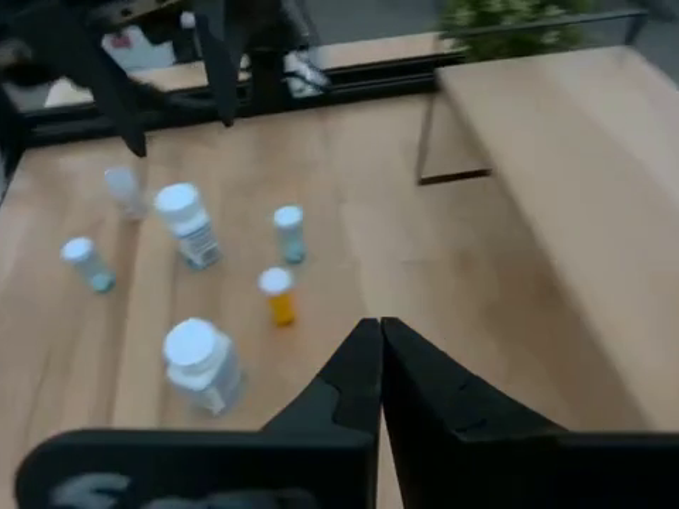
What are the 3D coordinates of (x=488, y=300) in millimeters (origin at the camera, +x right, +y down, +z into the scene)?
(145, 45, 449)

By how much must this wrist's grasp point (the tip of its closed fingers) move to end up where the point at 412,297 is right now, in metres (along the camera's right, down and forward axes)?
(0.063, 0.023, 0.346)

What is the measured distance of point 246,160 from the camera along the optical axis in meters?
0.60

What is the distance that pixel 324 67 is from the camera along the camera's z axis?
721 millimetres

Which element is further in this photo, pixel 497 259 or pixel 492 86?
pixel 497 259

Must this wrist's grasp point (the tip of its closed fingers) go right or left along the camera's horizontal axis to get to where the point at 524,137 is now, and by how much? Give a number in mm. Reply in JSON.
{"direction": "right", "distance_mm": 141}

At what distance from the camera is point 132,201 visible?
0.52 m

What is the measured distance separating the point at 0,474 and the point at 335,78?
612 millimetres

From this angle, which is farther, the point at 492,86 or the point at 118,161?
the point at 118,161

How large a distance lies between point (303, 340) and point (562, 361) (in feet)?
0.76

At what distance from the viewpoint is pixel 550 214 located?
0.32 meters

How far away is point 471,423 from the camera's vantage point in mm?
59

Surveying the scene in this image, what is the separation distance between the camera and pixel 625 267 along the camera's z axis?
28.8 cm

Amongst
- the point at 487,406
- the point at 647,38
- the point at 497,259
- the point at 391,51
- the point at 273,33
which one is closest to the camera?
the point at 487,406

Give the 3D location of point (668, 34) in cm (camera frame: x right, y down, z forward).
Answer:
(176.0, -117.9, 246.4)

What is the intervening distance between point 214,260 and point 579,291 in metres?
0.35

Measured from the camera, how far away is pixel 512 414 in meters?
0.06

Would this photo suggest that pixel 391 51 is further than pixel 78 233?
Yes

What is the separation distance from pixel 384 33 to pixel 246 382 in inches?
102.18

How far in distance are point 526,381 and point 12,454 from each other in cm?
43.6

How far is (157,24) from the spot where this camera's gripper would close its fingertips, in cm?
24.3

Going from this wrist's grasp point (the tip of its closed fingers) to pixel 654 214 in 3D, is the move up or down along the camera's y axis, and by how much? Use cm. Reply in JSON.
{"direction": "up", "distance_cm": 4.7}

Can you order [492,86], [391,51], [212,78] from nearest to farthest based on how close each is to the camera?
1. [212,78]
2. [492,86]
3. [391,51]

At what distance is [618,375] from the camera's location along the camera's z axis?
24.3 centimetres

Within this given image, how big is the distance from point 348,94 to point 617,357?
52.6 centimetres

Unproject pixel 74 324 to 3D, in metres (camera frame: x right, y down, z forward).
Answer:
(-0.265, 0.070, 0.449)

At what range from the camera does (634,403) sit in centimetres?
23.4
